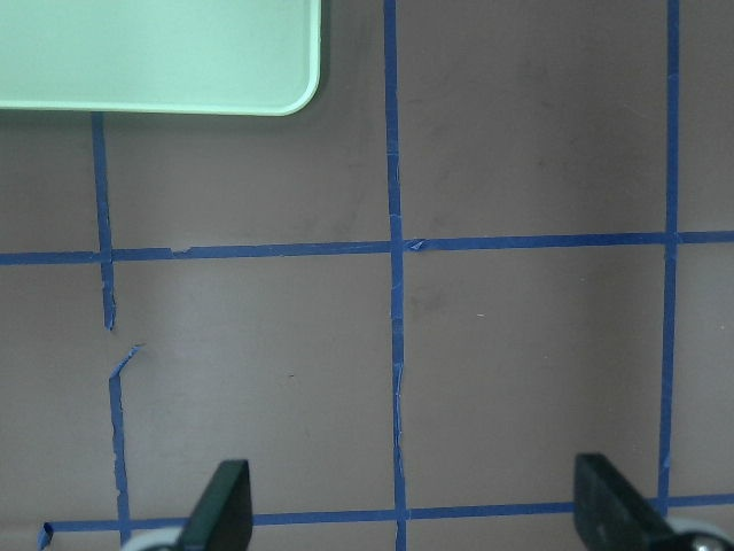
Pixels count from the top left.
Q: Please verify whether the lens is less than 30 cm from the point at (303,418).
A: no
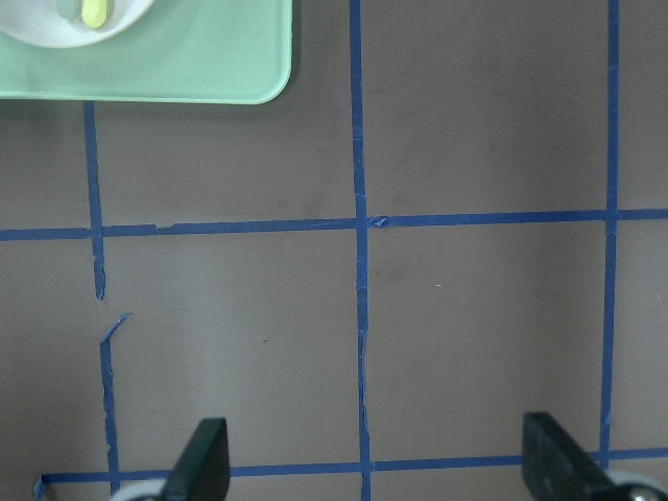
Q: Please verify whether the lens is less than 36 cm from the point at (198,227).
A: no
